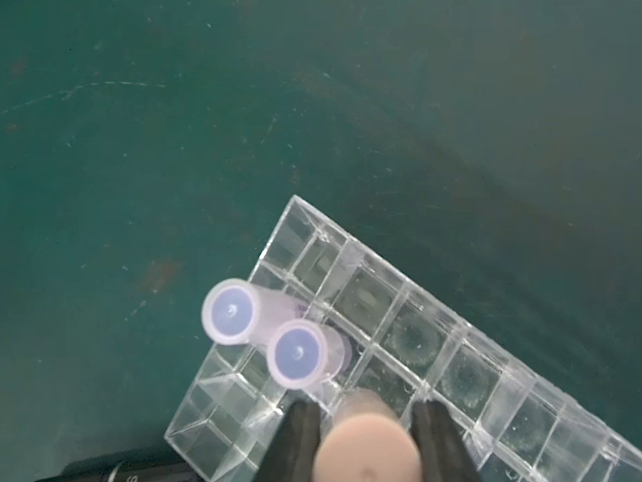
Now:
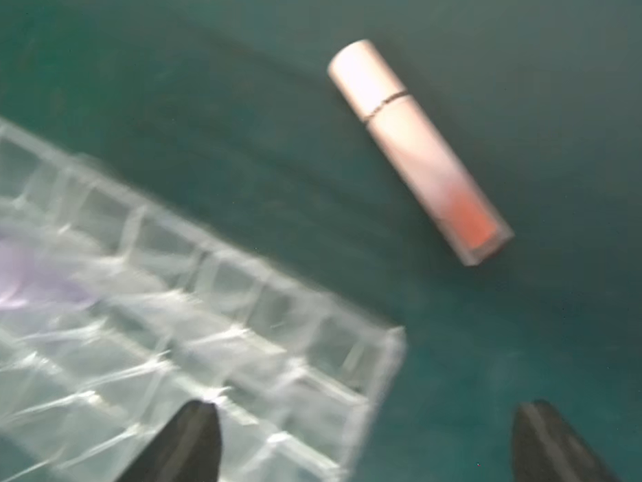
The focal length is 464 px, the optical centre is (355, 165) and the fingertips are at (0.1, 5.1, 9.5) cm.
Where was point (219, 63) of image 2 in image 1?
[441, 168]
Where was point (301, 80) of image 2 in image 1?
[510, 195]
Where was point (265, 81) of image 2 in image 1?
[481, 191]
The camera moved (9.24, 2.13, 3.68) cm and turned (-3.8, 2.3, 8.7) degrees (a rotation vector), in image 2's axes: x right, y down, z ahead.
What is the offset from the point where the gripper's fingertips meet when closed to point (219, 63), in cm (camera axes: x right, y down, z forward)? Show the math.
Match in image 1: (441, 168)
Lens distortion: small
Corrected for the turn = (441, 168) rotated by (3.8, -2.3, -8.7) degrees = (419, 126)
Shift in x = 419 − 219 = 200 px
Pixels from centre = 419 − 355 = 64 px
Depth = (focal length × move right − pixels from centre × move ahead) ÷ shift = (464 × 9.24 − 64 × 3.68) ÷ 200 = (4287.36 − 235.52) ÷ 200 = 4051.84 ÷ 200 = 20.3 cm
Right of the camera ≈ -5.9 cm
Down from the camera ≈ -4.2 cm
From the fingertips = (right, down, depth) − fingertips = (-5.9, -4.2, 20.3) − (0.1, 5.1, 9.5) = (-6.0, -9.3, 10.8) cm
Between the fingers? no
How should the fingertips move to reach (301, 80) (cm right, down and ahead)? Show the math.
Match in image 1: (510, 195)
Lens distortion: small
Corrected for the turn = (510, 195) rotated by (3.8, -2.3, -8.7) degrees = (490, 142)
Shift in x = 490 − 301 = 189 px
Pixels from centre = 490 − 355 = 135 px
Depth = (focal length × move right − pixels from centre × move ahead) ÷ shift = (464 × 9.24 − 135 × 3.68) ÷ 189 = (4287.36 − 496.8) ÷ 189 = 3790.56 ÷ 189 = 20.1 cm
Right of the camera ≈ -2.3 cm
Down from the camera ≈ -3.5 cm
From the fingertips = (right, down, depth) − fingertips = (-2.3, -3.5, 20.1) − (0.1, 5.1, 9.5) = (-2.4, -8.6, 10.6) cm
Between the fingers? no
